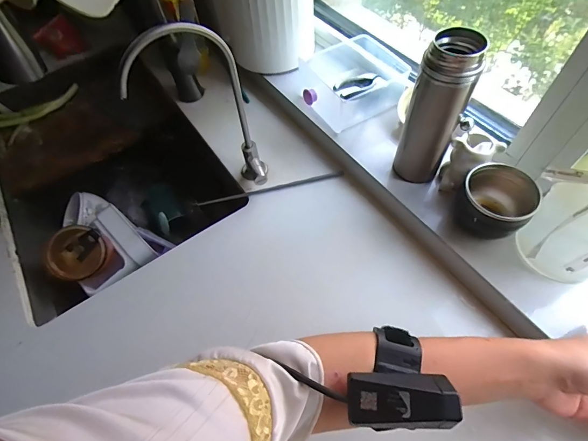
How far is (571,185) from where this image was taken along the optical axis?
347 mm

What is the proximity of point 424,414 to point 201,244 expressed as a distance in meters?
0.379

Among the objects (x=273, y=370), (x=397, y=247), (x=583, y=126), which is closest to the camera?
(x=273, y=370)

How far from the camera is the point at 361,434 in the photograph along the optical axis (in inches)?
15.05

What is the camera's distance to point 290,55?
2.033 ft

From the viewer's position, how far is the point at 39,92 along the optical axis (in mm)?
757

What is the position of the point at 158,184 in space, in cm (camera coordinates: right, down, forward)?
(-30.1, -8.1, 75.0)

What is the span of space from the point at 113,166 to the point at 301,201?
1.468 ft

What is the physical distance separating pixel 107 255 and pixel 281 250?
0.276 meters

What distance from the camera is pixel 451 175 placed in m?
0.466

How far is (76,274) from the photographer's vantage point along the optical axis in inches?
20.72

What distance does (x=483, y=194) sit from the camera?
17.12 inches

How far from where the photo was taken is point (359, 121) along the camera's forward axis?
57.5cm

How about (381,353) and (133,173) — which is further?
(133,173)

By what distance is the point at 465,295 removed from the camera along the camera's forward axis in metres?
0.457

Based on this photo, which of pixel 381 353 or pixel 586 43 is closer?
pixel 381 353

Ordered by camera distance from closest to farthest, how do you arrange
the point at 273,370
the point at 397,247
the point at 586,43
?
the point at 273,370 < the point at 586,43 < the point at 397,247

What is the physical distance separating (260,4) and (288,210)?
337mm

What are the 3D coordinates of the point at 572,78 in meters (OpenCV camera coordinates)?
(0.300, -0.153, 0.363)

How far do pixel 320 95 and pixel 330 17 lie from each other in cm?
23.8

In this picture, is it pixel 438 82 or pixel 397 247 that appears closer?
pixel 438 82

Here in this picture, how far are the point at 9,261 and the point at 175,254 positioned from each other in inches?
9.31

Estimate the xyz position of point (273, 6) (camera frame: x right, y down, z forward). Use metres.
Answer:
(-0.034, -0.348, 0.548)
